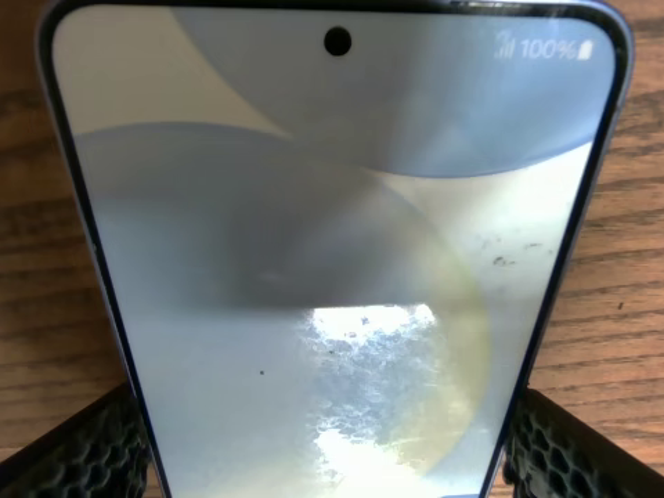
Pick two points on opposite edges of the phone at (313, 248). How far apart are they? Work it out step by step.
Physical span ≈ 7.5 cm
Edges: (91, 248), (570, 248)
Apparent span = 570 - 91 = 479 px
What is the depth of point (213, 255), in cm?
6.9
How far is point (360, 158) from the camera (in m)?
0.06
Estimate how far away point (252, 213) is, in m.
0.07
